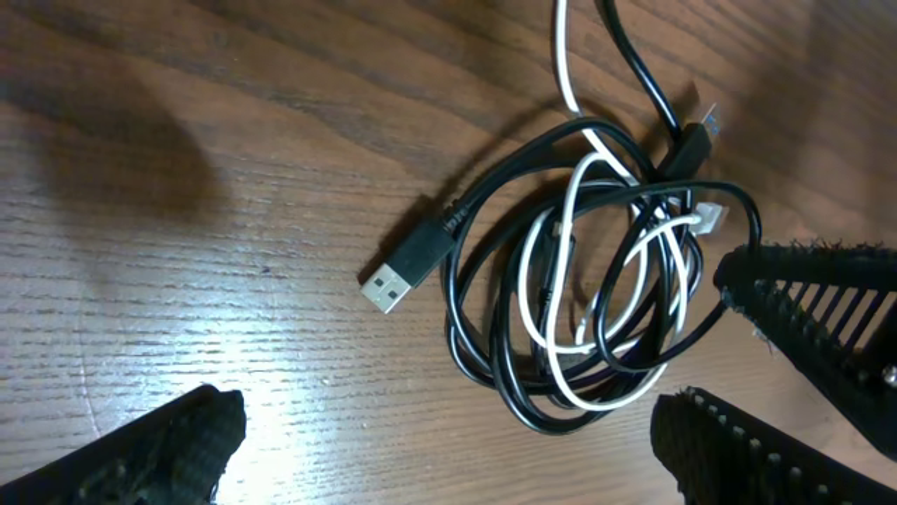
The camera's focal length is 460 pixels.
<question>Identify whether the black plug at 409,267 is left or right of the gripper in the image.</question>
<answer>Left</answer>
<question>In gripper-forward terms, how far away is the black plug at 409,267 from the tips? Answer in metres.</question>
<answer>0.061m</answer>
